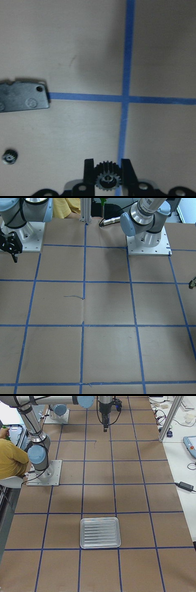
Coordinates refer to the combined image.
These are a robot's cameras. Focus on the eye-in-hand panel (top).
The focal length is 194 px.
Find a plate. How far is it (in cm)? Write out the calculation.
Pixel: (13, 97)
Opposite edges: (12, 83), (15, 111)
Apparent size = √((15 − 12)² + (111 − 83)²) = 28 px
Real size ≈ 3.9 cm
Depth = focal length × real size / apparent size = 194 × 3.9 / 28 = 27.0 cm
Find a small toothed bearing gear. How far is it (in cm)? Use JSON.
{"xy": [107, 180], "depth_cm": 15.0}
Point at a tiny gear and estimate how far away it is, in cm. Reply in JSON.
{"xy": [10, 156], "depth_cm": 29.6}
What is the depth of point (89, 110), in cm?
27.3
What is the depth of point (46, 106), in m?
0.259
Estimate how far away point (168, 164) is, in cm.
30.7
